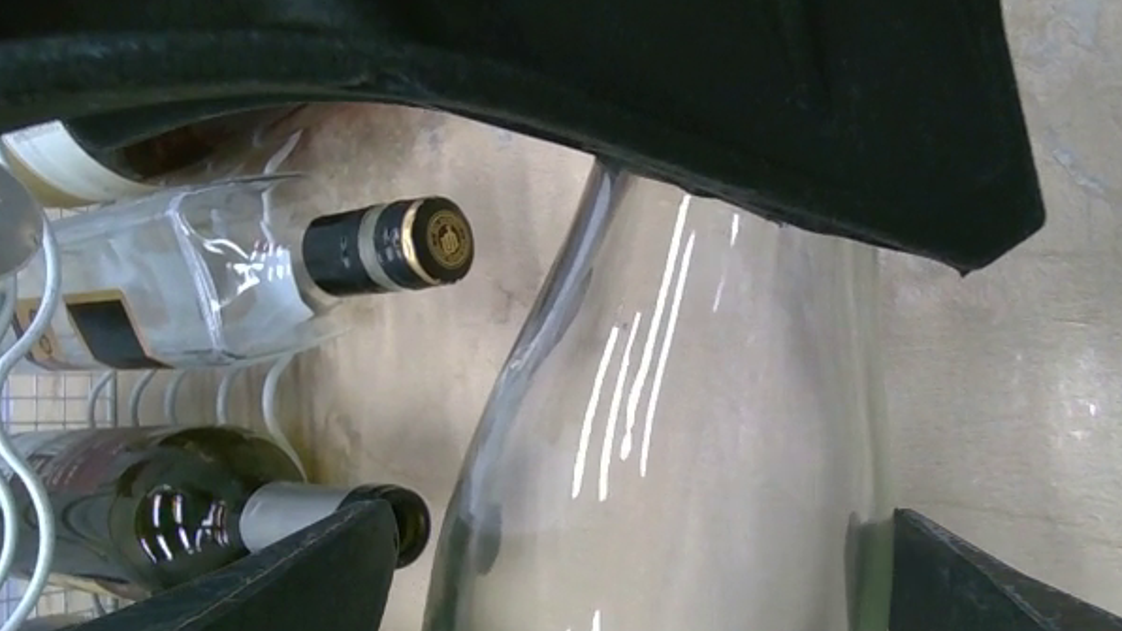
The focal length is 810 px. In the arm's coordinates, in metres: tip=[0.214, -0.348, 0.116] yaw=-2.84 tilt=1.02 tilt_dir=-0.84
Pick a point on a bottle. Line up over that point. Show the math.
Bottle: pixel (174, 500)
Where the gripper would land: (635, 525)
Offset right in the image ≈ -0.240 m
Offset up in the image ≈ -0.010 m, after correcting for the viewing angle (in raw pixels, the point is above the landing spot)
Image right, in the arm's axes = (cos(yaw), sin(yaw)) = (cos(-2.84), sin(-2.84)) = (-0.955, -0.297)
Image up, in the arm's axes = (-sin(yaw), cos(yaw)) = (0.297, -0.955)
Move = offset right × image right + offset up × image up = -0.240 × (-0.955, -0.297) + (-0.010) × (0.297, -0.955) = (0.226, 0.081) m
New position = tip + move = (0.214, -0.348) + (0.226, 0.081) = (0.440, -0.267) m
Length of the move = √(0.226² + 0.081²) = 0.240 m
Lined up before the move (within 0.02 m)? 0.240 ≥ 0.02, so no
